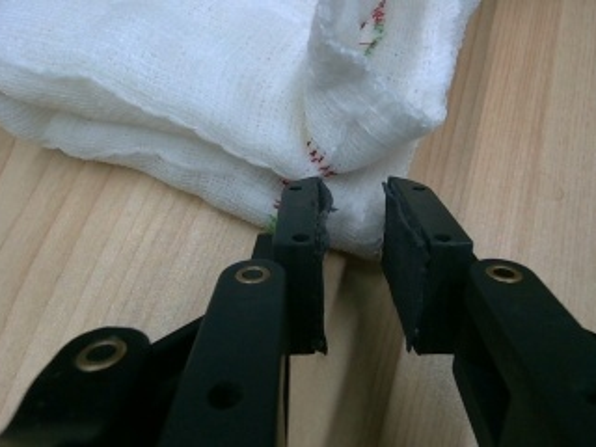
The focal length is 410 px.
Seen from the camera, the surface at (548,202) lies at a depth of 113 millimeters.
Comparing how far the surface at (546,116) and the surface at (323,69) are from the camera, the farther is the surface at (546,116).
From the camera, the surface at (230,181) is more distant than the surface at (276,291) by 48 millimeters.
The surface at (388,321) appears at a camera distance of 105 millimeters.
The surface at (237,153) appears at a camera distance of 105 millimeters.
